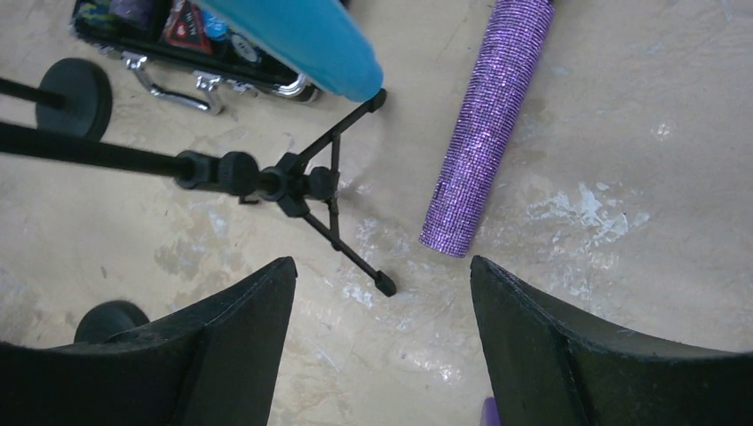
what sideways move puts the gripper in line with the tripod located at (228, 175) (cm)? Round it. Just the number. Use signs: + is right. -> -7
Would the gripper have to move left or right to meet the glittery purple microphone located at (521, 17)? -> right
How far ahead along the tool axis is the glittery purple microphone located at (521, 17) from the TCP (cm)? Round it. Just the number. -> 19
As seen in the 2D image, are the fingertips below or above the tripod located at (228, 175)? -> below
